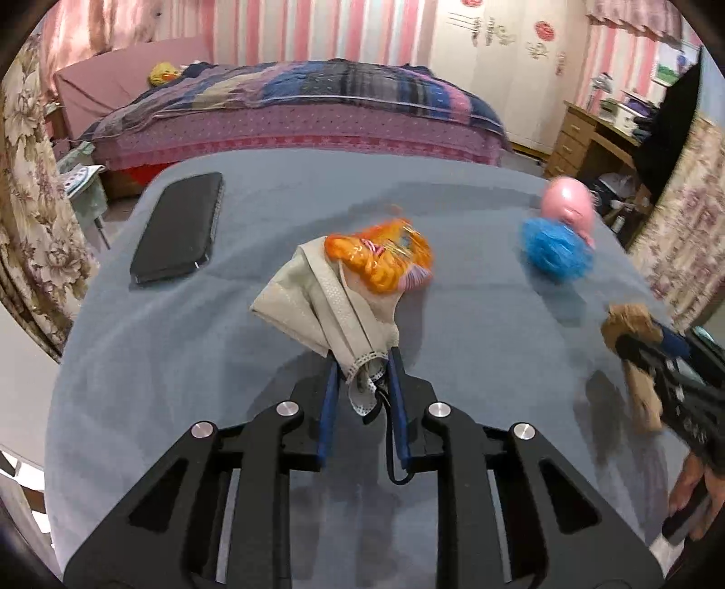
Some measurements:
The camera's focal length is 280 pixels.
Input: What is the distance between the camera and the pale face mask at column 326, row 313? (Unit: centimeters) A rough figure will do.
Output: Approximately 12 cm.
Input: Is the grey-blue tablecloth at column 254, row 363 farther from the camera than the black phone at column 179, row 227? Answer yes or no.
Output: No.
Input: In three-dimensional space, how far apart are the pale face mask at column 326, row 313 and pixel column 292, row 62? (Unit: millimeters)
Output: Approximately 2623 mm.
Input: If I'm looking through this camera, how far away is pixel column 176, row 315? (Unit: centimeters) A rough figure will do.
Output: Approximately 16 cm.
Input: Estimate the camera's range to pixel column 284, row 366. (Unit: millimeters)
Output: Approximately 159 mm.
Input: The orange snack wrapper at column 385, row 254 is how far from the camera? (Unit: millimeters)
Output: Approximately 141 mm.
